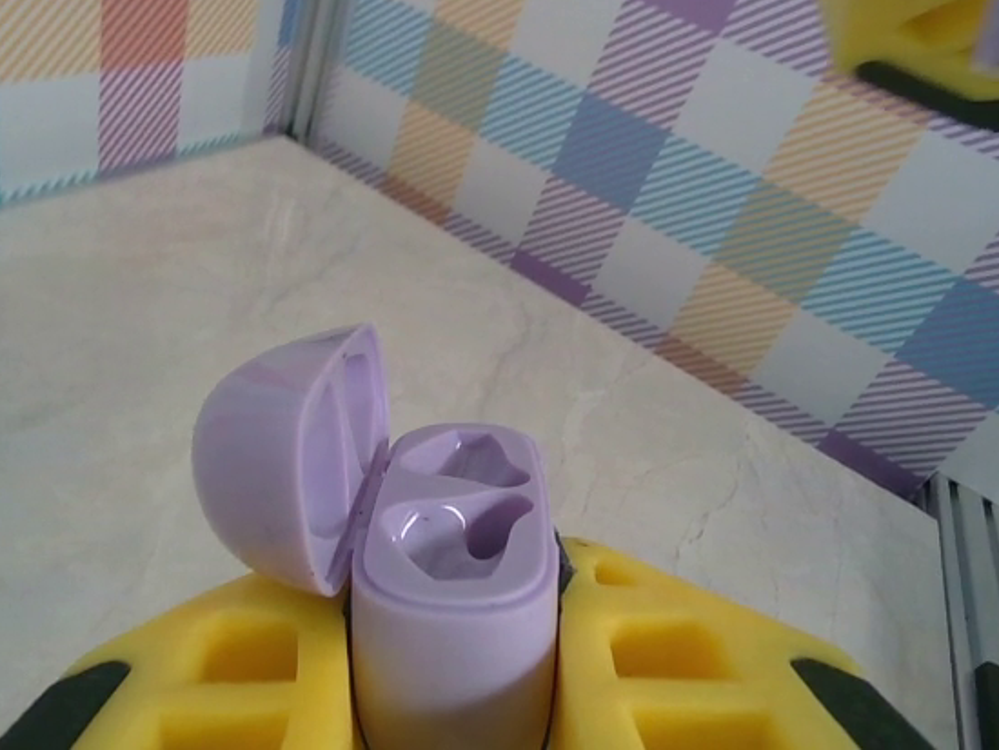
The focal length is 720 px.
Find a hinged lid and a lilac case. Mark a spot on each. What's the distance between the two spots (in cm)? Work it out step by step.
Hinged lid: pixel (291, 433), depth ≈ 6.5 cm
Lilac case: pixel (436, 523), depth ≈ 7.8 cm
Gap in the image plane ≈ 1.8 cm
Depth gap = 7.8 - 6.5 = 1.3 cm
Straight-line distance = √(gap in the image plane² + depth gap²) = √(1.8² + 1.3²) = 2.2 cm
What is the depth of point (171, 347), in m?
0.46
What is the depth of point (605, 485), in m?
0.49
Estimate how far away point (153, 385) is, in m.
0.43
